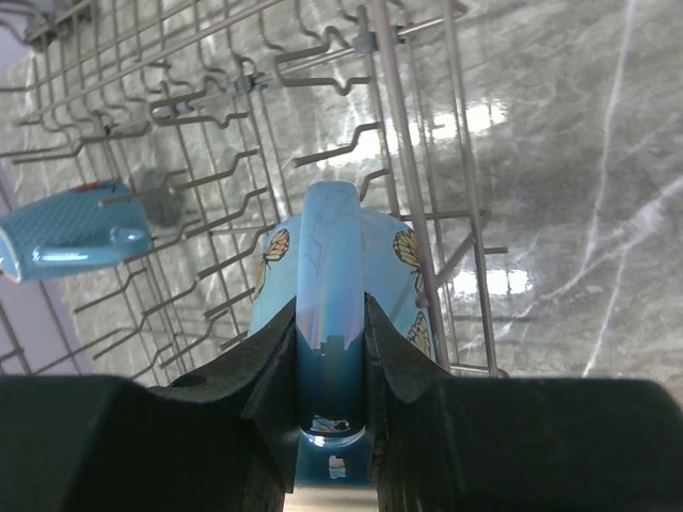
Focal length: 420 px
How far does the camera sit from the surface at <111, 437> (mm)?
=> around 37 millimeters
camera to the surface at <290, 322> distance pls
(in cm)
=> around 11.6 centimeters
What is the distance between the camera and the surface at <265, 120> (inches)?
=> around 13.6 inches
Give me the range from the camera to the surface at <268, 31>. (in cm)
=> around 31.9 centimeters
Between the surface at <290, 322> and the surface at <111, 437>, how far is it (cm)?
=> around 8.0 centimeters
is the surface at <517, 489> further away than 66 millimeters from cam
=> no
